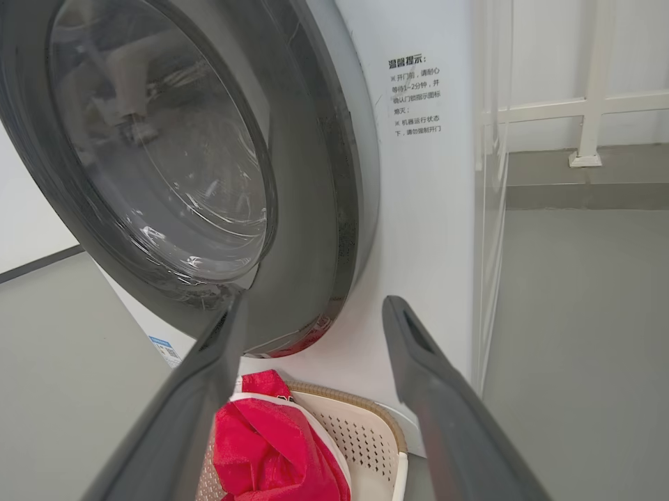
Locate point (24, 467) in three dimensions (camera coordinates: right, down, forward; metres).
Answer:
(-0.636, 0.446, 0.606)

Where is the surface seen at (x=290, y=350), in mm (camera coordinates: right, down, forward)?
(-49, 110, 374)

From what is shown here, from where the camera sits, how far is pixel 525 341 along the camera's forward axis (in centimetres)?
62.8

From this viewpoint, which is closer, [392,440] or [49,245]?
[392,440]

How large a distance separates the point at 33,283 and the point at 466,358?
1892mm

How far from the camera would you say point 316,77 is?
213 mm

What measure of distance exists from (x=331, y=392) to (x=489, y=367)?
29.8 cm

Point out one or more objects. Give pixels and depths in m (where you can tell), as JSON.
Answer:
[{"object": "white railing", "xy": [590, 104], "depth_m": 0.936}, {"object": "door", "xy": [172, 160]}, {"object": "clothes", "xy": [270, 446], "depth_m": 0.417}]

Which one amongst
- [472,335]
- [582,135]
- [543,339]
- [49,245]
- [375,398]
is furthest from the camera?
[49,245]

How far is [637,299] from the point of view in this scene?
65.0 centimetres

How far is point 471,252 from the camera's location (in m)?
0.275

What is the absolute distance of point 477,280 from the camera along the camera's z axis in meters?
0.296

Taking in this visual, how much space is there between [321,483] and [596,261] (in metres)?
0.729

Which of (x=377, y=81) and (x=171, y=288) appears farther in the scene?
(x=171, y=288)

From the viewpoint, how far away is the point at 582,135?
97.4 cm

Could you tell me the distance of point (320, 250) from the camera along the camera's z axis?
0.913ft

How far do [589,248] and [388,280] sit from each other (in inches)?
27.79

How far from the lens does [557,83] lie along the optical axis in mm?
978
